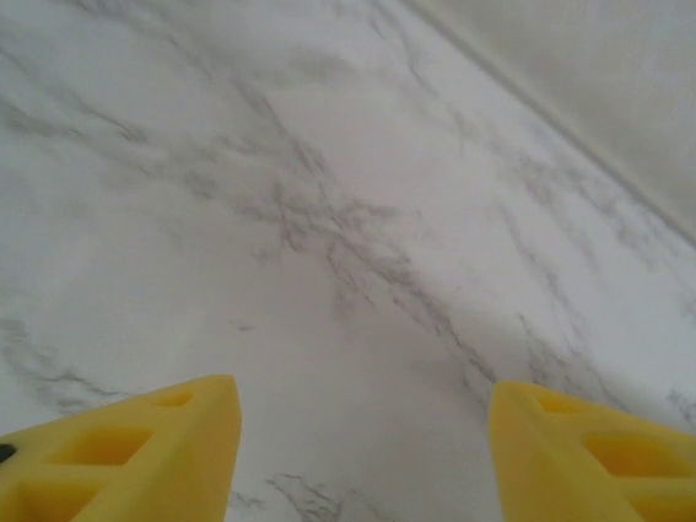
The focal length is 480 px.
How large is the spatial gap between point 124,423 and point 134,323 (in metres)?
0.142

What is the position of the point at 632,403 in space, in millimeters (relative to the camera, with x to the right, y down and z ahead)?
(202, 101, 334)

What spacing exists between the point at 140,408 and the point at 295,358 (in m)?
0.155

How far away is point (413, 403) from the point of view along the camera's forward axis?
0.252m

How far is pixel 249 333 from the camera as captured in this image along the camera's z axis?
225 millimetres

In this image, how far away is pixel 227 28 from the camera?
0.276 meters

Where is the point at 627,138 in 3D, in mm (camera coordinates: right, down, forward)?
(255, -112, 425)

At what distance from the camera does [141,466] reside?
2.48 inches

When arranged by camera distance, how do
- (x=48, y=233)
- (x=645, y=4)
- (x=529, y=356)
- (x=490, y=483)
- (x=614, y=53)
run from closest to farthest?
(x=48, y=233) < (x=490, y=483) < (x=529, y=356) < (x=645, y=4) < (x=614, y=53)

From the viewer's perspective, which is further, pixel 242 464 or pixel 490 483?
pixel 490 483

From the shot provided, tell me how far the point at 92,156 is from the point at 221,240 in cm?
6.7

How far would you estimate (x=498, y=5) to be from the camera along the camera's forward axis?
373mm

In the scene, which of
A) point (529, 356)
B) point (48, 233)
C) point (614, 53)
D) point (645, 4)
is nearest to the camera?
point (48, 233)

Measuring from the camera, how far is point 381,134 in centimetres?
30.5

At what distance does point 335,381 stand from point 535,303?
0.524ft

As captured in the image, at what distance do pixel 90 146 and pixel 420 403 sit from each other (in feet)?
0.668

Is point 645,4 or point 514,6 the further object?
point 514,6

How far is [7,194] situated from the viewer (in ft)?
0.646

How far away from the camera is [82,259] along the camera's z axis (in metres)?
0.202

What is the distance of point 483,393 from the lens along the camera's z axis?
0.276 metres

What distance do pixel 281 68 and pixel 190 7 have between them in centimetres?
5.8

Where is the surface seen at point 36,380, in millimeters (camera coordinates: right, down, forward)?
(-116, 44, 182)

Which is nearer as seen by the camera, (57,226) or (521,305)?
(57,226)
